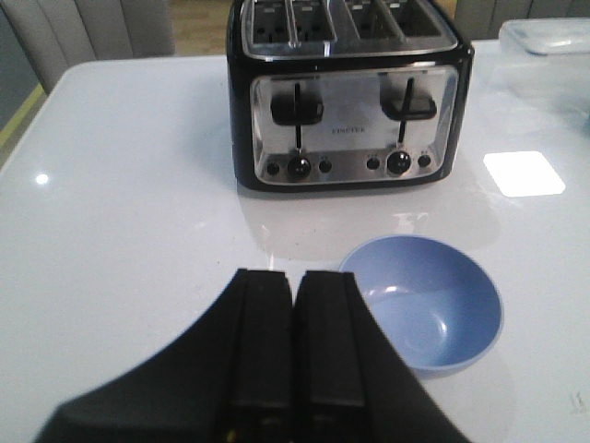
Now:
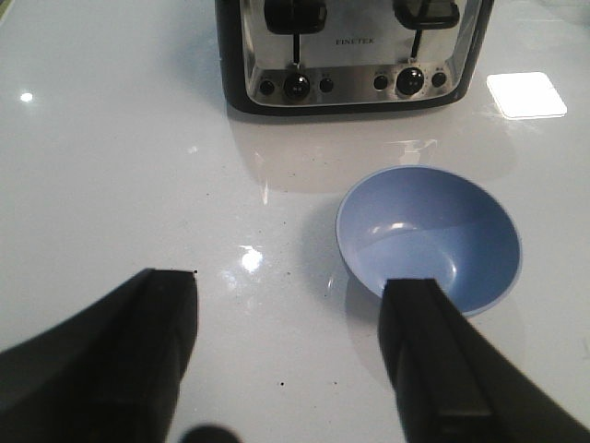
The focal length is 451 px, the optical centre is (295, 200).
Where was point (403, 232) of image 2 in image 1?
[396, 294]
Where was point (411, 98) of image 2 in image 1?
[401, 176]
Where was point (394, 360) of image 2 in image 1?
on the gripper
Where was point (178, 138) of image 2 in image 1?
[193, 214]
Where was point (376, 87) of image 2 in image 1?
[369, 167]
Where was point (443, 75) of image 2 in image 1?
[428, 157]
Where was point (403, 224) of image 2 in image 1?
[396, 288]
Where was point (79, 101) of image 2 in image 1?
[107, 182]
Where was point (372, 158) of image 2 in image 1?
[368, 229]
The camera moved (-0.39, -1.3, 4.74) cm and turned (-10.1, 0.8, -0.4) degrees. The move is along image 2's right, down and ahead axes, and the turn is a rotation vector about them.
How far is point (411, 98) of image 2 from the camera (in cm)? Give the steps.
In image 1: (401, 176)
Lens distortion: small
Without the rotation = (401, 176) rotated by (10.1, -0.8, 0.4) degrees = (397, 96)
Disparity in x = 397 − 411 = -14 px
Pixels from centre = 397 − 295 = 102 px
Depth = (focal length × move right − pixels from centre × move ahead) / disparity = (451 × (-0.39) − 102 × 4.74) / (-14) = (-175.89 − 483.48) / (-14) = -659.37 / (-14) = 47.1 cm
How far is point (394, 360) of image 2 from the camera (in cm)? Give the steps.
In image 1: it moves with the camera, so can't triangulate
Depth by eye ≈ 9.7 cm
